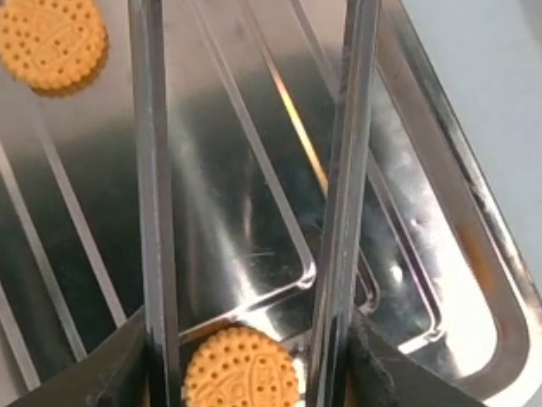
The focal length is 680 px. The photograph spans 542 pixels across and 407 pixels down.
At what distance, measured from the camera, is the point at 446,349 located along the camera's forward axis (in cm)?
30.0

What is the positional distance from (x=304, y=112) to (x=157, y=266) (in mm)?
209

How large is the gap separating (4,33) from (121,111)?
0.06 m

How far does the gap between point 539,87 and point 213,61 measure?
155 millimetres

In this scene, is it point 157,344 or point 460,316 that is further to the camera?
point 460,316

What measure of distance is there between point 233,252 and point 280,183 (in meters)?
0.04

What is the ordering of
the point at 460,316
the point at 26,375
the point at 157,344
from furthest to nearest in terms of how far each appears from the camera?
1. the point at 460,316
2. the point at 26,375
3. the point at 157,344

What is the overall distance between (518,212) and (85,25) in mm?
214

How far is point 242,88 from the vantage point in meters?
0.31

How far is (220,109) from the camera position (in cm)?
30.8

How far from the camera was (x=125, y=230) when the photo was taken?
0.967ft

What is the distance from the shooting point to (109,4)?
0.31 metres

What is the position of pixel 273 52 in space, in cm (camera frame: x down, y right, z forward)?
(-6.9, 0.1, 31.5)

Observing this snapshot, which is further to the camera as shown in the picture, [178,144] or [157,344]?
[178,144]

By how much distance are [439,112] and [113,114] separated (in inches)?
5.84

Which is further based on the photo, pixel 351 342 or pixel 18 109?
pixel 18 109

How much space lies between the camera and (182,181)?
30.1 cm

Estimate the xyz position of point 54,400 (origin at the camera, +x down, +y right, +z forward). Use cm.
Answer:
(2.7, -3.0, 9.0)

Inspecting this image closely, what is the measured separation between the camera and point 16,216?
29.1 cm

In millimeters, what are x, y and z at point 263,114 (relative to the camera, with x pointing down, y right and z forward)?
(-40, -4, 310)

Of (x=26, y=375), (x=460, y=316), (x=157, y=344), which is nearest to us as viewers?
(x=157, y=344)

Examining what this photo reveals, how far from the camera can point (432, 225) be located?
307mm

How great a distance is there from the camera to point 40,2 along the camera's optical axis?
29.7 centimetres
